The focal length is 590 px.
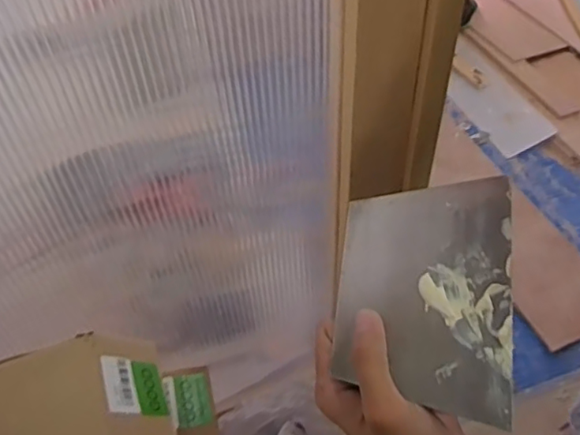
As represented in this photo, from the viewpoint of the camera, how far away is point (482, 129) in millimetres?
2439

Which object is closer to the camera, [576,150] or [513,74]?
[576,150]

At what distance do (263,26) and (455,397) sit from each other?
223.4 cm

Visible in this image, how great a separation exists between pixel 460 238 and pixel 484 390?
3.50 inches

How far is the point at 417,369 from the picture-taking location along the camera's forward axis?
332 mm

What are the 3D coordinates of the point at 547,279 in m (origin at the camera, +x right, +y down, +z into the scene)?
(0.831, 0.201, 1.906)

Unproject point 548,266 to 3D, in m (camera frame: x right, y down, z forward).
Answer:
(0.847, 0.160, 1.929)

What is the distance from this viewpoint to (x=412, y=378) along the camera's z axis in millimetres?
331

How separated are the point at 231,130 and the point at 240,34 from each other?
1.305 m

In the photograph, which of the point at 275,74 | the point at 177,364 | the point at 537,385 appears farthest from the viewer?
the point at 275,74

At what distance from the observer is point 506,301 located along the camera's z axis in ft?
1.087

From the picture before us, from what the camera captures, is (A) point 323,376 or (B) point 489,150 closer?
(A) point 323,376

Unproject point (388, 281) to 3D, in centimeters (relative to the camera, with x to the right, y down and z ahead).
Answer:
(6.0, 3.9, 35.8)

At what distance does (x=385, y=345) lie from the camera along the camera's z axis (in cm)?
33.6

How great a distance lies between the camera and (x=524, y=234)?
6.413 ft

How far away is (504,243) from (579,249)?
1916 millimetres

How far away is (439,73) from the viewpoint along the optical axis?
1.387ft

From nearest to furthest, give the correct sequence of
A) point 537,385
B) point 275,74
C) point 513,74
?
point 537,385 < point 275,74 < point 513,74

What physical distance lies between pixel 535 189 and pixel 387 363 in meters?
2.096

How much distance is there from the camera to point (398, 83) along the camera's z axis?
0.423 meters

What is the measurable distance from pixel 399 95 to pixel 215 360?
484 millimetres

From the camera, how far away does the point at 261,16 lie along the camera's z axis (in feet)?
7.917

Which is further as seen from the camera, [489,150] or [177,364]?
[489,150]
